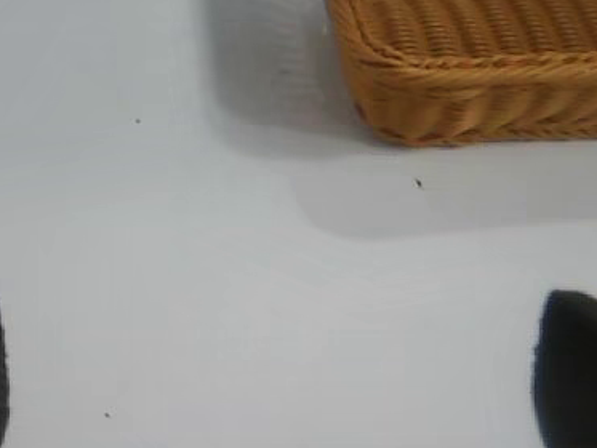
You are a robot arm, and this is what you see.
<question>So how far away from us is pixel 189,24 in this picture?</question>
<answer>0.531m, roughly.</answer>
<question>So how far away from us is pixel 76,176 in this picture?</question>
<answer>0.446m, roughly.</answer>
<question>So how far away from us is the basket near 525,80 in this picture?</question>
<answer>0.401m, roughly.</answer>
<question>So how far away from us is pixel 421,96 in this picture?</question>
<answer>0.410m, roughly.</answer>
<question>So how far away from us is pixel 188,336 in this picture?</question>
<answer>0.398m, roughly.</answer>
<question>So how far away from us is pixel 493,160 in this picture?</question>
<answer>0.475m, roughly.</answer>
